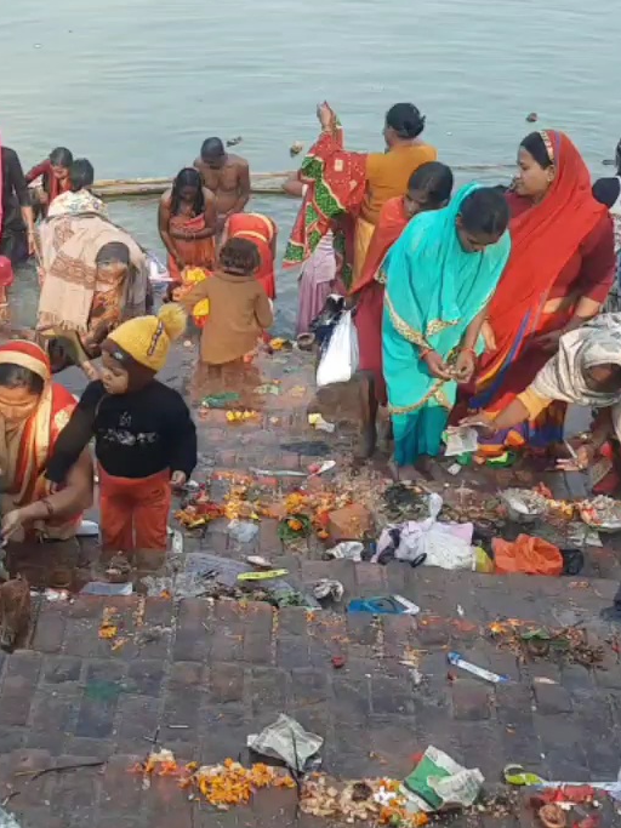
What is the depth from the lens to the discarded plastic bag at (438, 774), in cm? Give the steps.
Edges: (413, 767), (475, 801)
Real size across the line of sight ≈ 19.9 cm
Size in the image = √((475 - 413)² + (801 - 767)²) = 71 px
Focal length ≈ 1170 px
Depth = focal length · real size / size in the image = 1170 · 19.9 / 71 = 327.9 cm
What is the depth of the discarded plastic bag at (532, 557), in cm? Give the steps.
Edges: (491, 553), (563, 556)
Real size across the line of sight ≈ 34.6 cm
Size in the image = √((563 - 491)² + (556 - 553)²) = 72 px
Depth = focal length · real size / size in the image = 1170 · 34.6 / 72 = 562.2 cm
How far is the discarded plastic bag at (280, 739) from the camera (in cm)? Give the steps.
Edges: (250, 734), (316, 763)
Real size across the line of sight ≈ 22.4 cm
Size in the image = √((316 - 250)² + (763 - 734)²) = 72 px
Depth = focal length · real size / size in the image = 1170 · 22.4 / 72 = 364.0 cm
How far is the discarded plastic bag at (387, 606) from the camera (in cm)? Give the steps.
Edges: (346, 607), (418, 606)
Real size across the line of sight ≈ 30.6 cm
Size in the image = √((418 - 346)² + (607 - 606)²) = 72 px
Depth = focal length · real size / size in the image = 1170 · 30.6 / 72 = 497.2 cm
